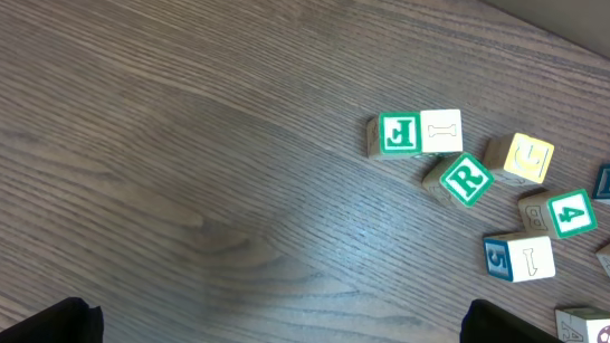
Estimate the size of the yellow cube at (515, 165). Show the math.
Physical size ≈ 3.8 cm
Opposite edges: (509, 185), (524, 136)
Size in pixels = sqrt((524 - 509)^2 + (185 - 136)^2) = 51 px
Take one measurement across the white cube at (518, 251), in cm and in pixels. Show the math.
Physical size ≈ 3.3 cm
Opposite edges: (516, 234), (522, 280)
Size in pixels = sqrt((522 - 516)^2 + (280 - 234)^2) = 46 px
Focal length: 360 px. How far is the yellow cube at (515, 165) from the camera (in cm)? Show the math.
Distance from the camera = focal length * physical size / size in pixels = 360 * 3.8 / 51 = 26.8 cm
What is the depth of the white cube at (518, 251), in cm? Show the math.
Distance from the camera = focal length * physical size / size in pixels = 360 * 3.3 / 46 = 25.8 cm
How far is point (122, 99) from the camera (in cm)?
28.7
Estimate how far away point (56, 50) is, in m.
0.288
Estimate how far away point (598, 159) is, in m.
0.290
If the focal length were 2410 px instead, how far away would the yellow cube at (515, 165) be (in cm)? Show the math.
Distance from the camera = focal length * physical size / size in pixels = 2410 * 3.8 / 51 = 179.6 cm
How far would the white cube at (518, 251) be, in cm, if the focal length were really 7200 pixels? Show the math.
Distance from the camera = focal length * physical size / size in pixels = 7200 * 3.3 / 46 = 516.5 cm
